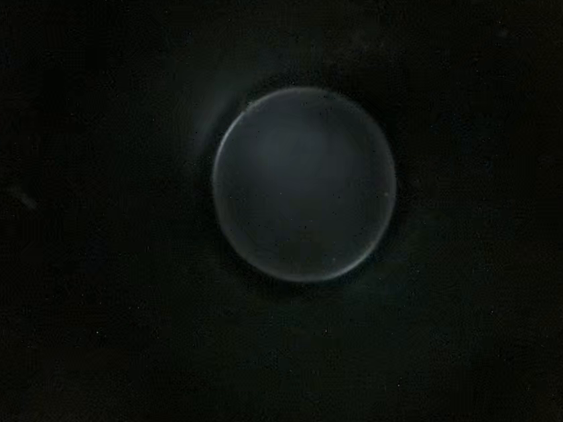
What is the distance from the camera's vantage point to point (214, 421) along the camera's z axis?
80 mm

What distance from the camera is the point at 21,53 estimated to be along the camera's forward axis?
58 mm

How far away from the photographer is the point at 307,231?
0.469 ft

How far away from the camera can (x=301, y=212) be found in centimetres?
14.3

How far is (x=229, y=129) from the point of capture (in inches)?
5.53

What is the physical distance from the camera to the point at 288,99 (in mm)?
140

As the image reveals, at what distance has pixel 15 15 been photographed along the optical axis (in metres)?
0.054
